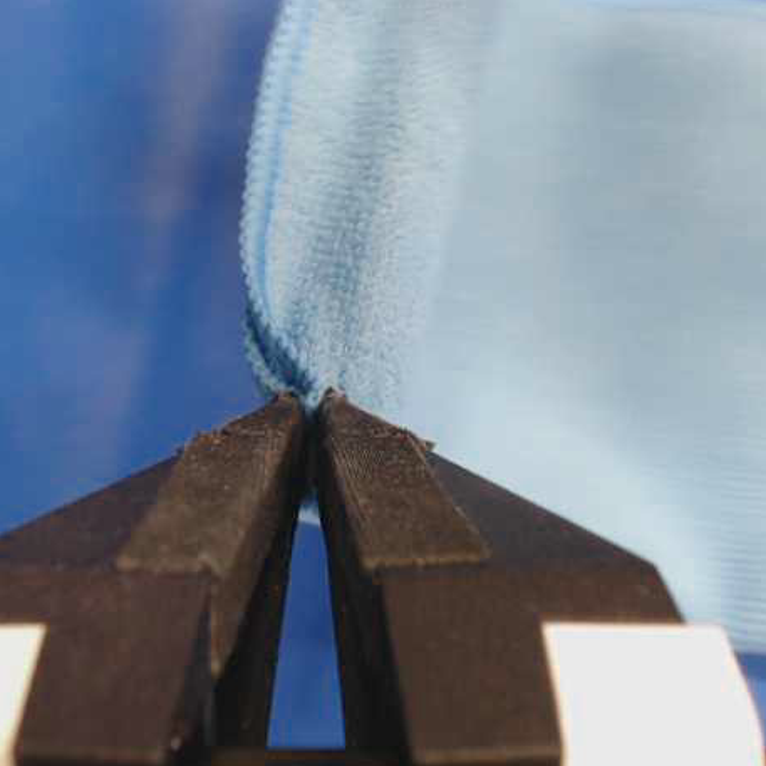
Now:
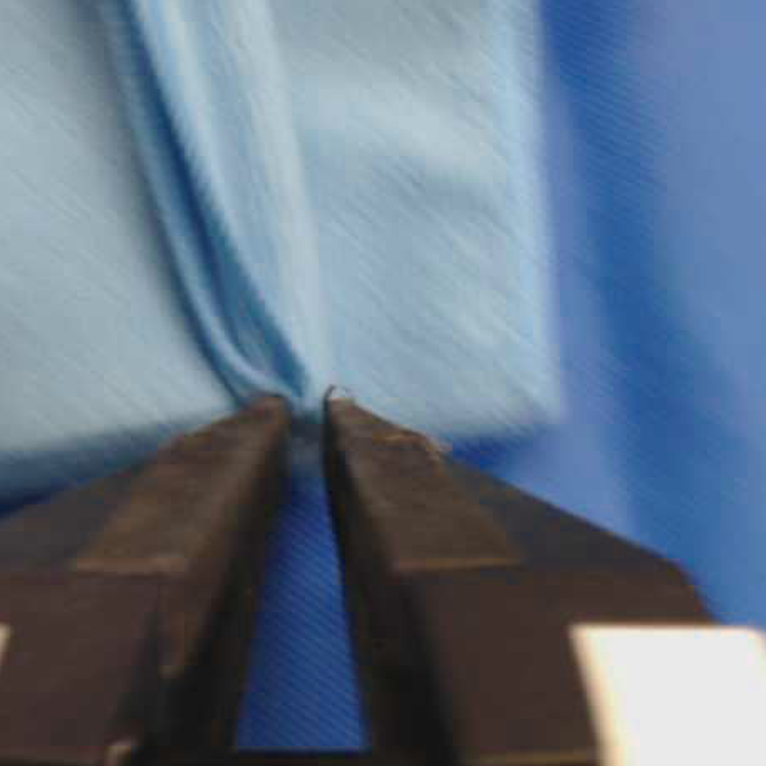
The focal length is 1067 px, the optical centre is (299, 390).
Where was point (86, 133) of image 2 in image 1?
out of view
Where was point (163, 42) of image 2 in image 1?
out of view
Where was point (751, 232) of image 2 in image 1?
out of view
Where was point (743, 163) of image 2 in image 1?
out of view
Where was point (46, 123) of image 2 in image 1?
out of view
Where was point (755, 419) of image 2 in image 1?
out of view
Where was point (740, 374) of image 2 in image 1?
out of view
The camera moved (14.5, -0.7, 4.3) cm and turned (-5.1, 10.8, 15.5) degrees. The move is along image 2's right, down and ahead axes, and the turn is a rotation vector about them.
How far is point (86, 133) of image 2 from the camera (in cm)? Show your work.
In image 1: out of view, so can't triangulate
Depth by eye ≈ 17.1 cm
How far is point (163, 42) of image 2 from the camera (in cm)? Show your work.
In image 1: out of view, so can't triangulate
Depth by eye ≈ 16.7 cm
